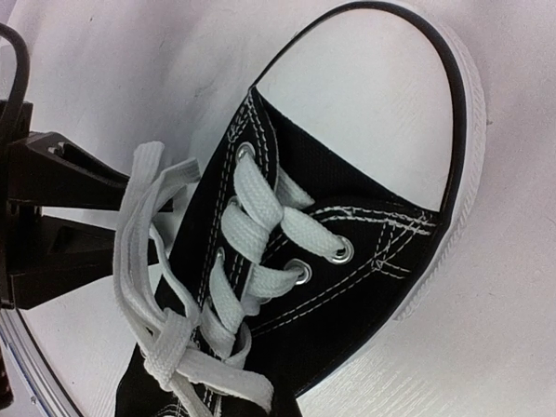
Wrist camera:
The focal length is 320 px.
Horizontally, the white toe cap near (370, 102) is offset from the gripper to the right.
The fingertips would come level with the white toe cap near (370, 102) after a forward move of 2.3 centimetres.
